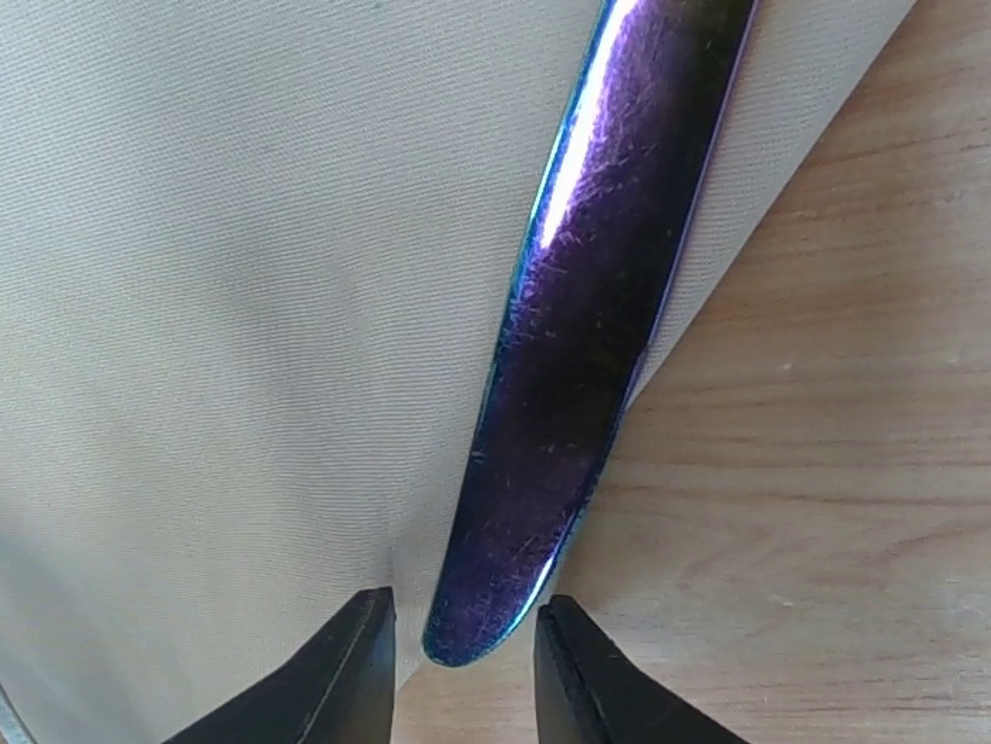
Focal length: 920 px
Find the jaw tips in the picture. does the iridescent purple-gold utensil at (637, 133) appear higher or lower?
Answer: In the picture, the iridescent purple-gold utensil at (637, 133) appears higher than the jaw tips.
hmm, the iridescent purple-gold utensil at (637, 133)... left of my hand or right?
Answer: The side of the gripper that the iridescent purple-gold utensil is on is the right.
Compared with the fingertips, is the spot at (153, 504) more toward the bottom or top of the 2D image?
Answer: The spot at (153, 504) is nearer the top of the 2D image than the fingertips.
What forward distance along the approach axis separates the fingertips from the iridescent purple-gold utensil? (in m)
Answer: Looking down the gripper's axis, the fingertips are behind the iridescent purple-gold utensil by 0.016 meters.
